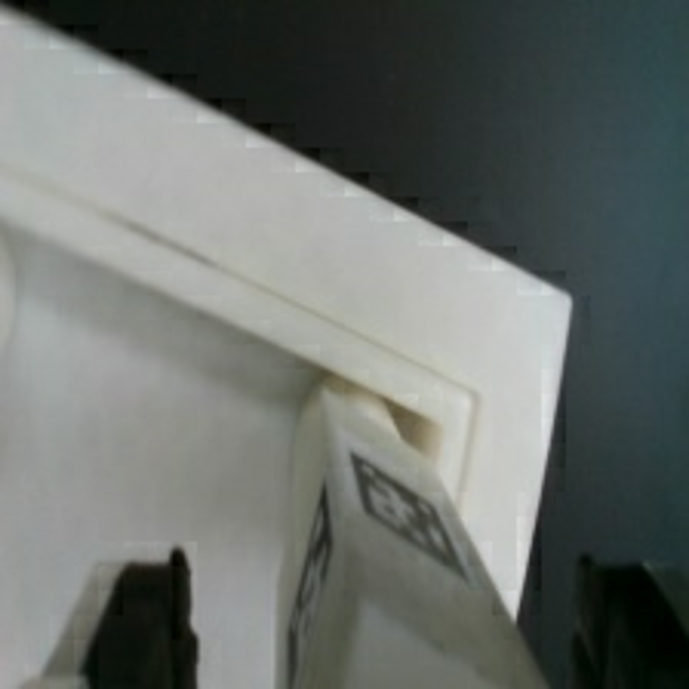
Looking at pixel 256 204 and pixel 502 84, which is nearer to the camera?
pixel 256 204

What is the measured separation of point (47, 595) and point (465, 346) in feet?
0.426

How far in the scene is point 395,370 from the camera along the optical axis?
0.125 metres

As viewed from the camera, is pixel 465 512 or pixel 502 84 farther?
pixel 502 84

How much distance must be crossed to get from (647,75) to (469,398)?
9.1cm

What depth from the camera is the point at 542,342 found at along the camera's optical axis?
12.9 cm

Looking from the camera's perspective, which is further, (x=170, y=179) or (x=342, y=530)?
(x=170, y=179)

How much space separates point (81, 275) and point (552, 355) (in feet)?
0.433

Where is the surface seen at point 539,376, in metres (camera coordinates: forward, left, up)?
(0.130, -0.051, -0.006)

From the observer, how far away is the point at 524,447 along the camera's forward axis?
13.1 cm

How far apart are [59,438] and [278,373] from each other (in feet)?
0.211

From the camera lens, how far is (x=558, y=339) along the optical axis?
0.130 metres

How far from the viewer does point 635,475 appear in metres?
0.167

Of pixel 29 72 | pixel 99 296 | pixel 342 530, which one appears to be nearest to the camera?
pixel 342 530

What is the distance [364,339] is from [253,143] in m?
0.039

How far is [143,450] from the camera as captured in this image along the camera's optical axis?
146mm

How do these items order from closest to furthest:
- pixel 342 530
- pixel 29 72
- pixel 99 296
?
pixel 342 530
pixel 29 72
pixel 99 296

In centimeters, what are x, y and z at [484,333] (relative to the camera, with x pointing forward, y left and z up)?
(12.7, -3.5, 0.1)

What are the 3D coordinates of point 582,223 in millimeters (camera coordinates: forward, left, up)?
(158, -76, 21)

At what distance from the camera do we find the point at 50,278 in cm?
13.9

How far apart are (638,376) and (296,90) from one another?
12.4 cm

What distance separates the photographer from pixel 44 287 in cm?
13.9

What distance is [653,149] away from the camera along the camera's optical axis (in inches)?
6.26
